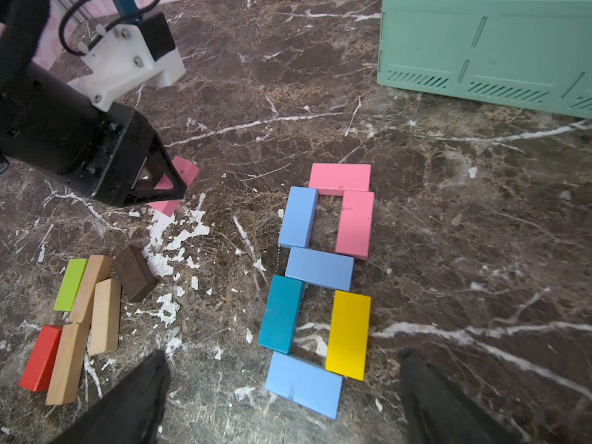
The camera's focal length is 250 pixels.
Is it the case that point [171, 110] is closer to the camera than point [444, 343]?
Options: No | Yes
No
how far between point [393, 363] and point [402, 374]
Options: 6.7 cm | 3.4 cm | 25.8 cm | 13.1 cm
13.1 cm
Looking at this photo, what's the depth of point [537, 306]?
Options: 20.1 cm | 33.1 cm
20.1 cm
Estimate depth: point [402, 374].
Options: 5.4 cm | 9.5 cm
9.5 cm
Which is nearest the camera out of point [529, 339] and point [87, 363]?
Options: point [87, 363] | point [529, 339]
point [529, 339]
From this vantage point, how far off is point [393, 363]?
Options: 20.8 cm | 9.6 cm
20.8 cm
